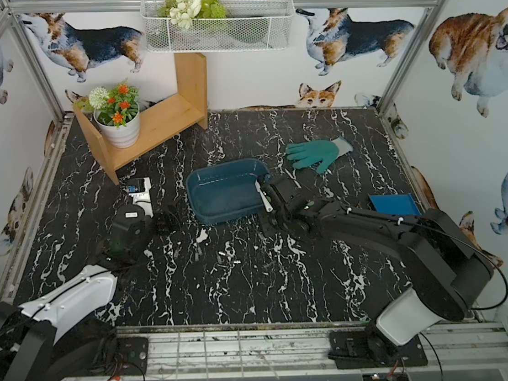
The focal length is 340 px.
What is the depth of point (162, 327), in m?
0.81
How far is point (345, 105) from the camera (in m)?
1.29
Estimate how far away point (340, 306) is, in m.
0.82
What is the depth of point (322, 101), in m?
1.27
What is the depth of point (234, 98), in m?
1.26
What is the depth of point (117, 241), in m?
0.66
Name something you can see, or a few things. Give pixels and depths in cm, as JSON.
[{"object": "green work glove", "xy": [324, 154], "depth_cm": 110.1}, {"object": "wooden shelf", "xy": [165, 118], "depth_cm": 116.2}, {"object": "white pot with flowers", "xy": [116, 109], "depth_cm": 94.4}]
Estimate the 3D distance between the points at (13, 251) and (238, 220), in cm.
64.5
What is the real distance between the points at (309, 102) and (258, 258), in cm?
63.2
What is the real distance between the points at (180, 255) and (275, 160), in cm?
42.8
